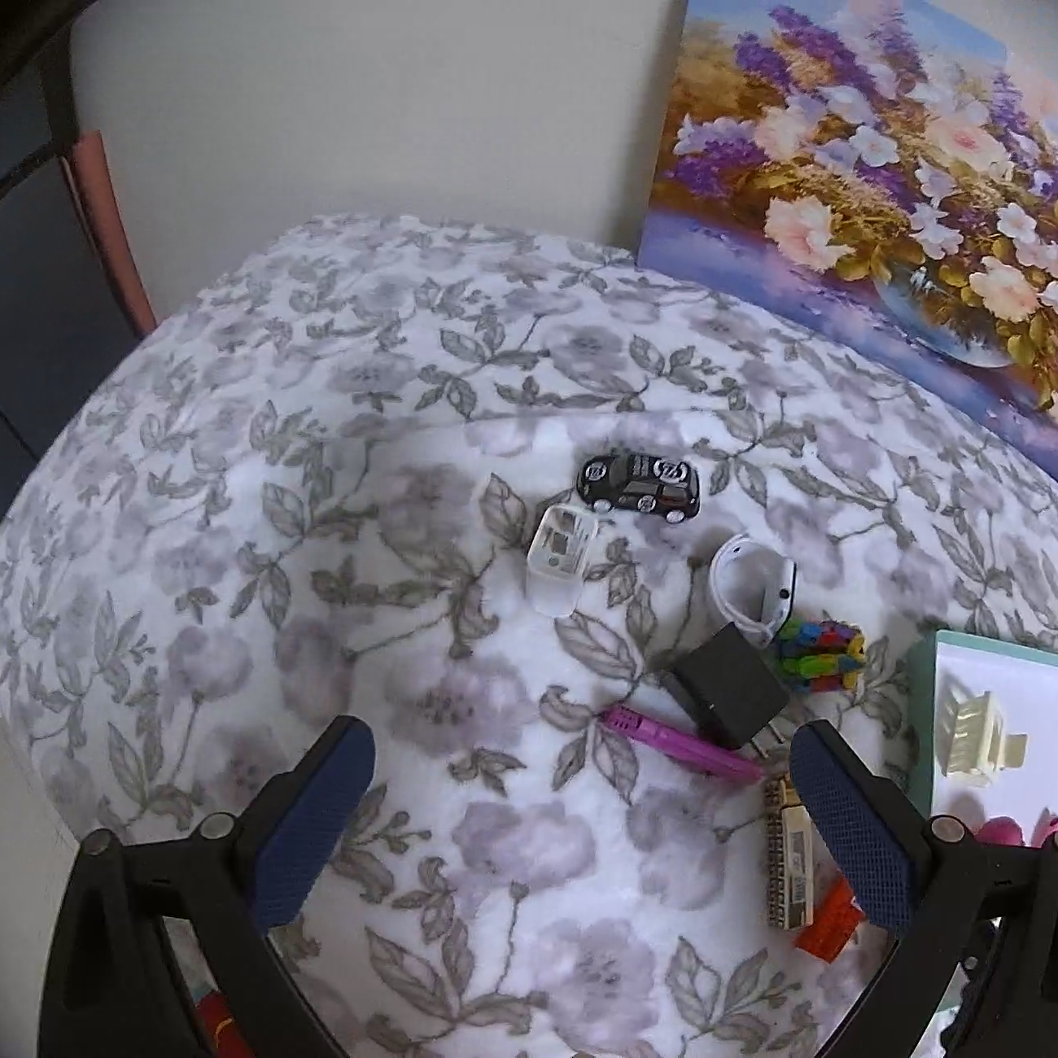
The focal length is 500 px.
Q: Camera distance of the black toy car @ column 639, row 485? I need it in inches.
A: 10.9 inches
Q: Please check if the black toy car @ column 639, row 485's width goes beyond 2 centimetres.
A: yes
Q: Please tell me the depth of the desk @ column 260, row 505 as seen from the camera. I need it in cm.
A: 27.9 centimetres
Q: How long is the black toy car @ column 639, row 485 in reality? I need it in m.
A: 0.071 metres
